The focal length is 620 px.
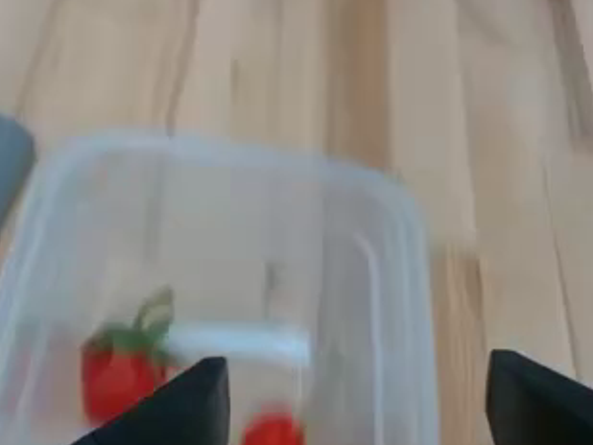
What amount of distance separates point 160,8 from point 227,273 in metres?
0.16

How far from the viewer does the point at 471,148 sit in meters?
0.34

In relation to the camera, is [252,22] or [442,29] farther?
[442,29]

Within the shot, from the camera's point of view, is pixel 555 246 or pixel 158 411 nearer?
pixel 158 411

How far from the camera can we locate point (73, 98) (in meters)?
0.31

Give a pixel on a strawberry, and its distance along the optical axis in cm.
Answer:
(123, 374), 21.3 cm

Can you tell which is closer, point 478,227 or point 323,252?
point 323,252

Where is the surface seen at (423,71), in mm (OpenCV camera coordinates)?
(73, -86, 364)

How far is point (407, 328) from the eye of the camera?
186 millimetres

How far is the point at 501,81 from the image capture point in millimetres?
374

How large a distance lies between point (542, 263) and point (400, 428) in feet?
0.56

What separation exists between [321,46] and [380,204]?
177 mm

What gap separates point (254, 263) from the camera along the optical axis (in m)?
0.28

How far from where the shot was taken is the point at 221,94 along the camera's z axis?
0.33 m

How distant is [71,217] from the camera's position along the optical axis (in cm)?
19.4

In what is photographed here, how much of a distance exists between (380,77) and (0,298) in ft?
0.82

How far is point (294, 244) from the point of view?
28.9 centimetres

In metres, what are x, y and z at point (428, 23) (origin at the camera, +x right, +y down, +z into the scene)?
(0.080, -0.119, 0.386)
